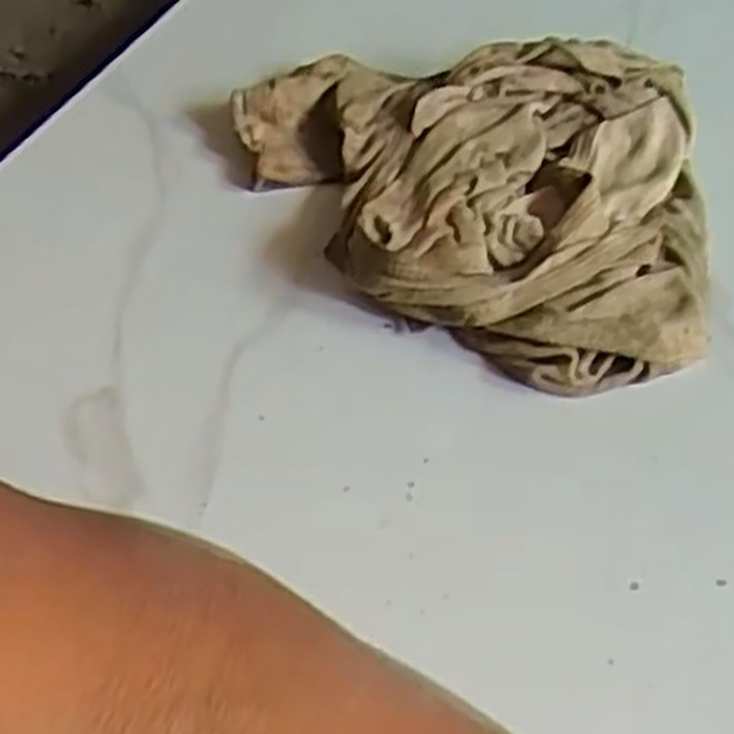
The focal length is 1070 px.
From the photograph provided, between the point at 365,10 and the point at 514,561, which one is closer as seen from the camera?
the point at 514,561

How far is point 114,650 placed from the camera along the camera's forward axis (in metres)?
0.162

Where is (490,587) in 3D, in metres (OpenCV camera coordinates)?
(0.042, 0.076, 0.368)

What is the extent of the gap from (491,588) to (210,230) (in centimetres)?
20.6

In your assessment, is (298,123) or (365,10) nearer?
(298,123)

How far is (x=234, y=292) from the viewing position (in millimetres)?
452

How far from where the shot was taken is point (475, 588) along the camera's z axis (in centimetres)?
36.8

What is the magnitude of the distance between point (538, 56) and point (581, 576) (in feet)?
0.799

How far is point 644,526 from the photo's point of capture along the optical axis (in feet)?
1.230

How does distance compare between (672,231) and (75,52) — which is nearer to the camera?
(672,231)

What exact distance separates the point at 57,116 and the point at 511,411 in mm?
253

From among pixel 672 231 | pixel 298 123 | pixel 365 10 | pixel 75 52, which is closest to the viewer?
pixel 672 231

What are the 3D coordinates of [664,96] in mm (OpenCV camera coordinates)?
(134, -122, 480)

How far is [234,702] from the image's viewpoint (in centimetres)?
16.8

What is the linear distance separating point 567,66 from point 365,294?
0.487 feet

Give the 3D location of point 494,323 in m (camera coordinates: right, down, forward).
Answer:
(0.049, -0.017, 0.414)

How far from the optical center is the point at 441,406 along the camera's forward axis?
40.8 cm

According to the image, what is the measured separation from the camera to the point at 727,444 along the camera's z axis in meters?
0.391

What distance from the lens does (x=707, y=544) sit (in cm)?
37.0

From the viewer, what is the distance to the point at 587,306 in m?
0.407

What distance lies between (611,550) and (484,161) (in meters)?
0.182

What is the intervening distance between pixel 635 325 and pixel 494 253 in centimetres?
6.5

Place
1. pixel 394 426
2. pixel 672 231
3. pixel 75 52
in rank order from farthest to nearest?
pixel 75 52, pixel 672 231, pixel 394 426
